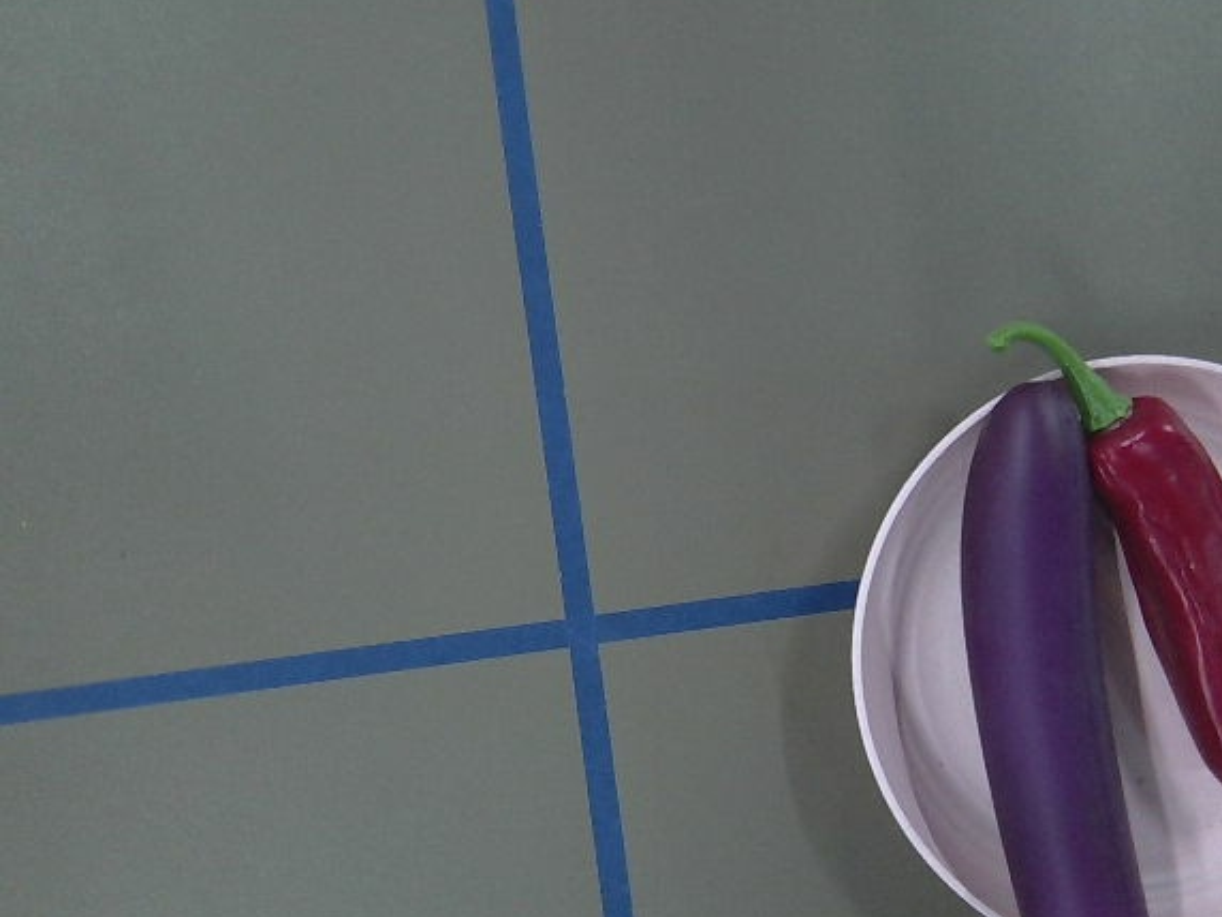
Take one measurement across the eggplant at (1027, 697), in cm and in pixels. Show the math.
Physical span ~ 3.7 cm
Opposite edges: (976, 705), (1103, 687)
Apparent span = sqrt((1103 - 976)**2 + (705 - 687)**2) = 128 px
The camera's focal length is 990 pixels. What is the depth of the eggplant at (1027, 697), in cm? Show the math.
Depth = focal length * physical span / apparent span = 990 * 3.7 / 128 = 28.6 cm
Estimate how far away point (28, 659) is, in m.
0.342
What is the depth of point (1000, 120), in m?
0.359
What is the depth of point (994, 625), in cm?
30.0
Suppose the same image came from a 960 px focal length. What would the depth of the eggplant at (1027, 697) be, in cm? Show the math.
Depth = focal length * physical span / apparent span = 960 * 3.7 / 128 = 27.8 cm
